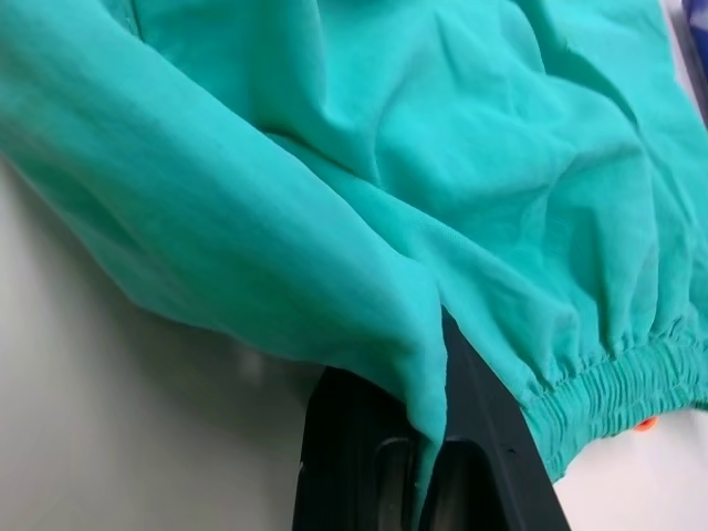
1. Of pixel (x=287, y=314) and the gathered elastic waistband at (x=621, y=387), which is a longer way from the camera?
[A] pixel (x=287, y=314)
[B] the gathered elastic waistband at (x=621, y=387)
[B] the gathered elastic waistband at (x=621, y=387)
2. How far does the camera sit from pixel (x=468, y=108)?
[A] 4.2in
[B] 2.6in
[A] 4.2in
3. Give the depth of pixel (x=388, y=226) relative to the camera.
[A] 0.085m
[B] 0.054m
[A] 0.085m
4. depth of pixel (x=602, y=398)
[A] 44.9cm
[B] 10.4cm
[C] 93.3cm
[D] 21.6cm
[B] 10.4cm
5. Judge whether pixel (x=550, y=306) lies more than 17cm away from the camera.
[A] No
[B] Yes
[A] No
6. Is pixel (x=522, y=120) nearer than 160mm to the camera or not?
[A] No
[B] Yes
[B] Yes
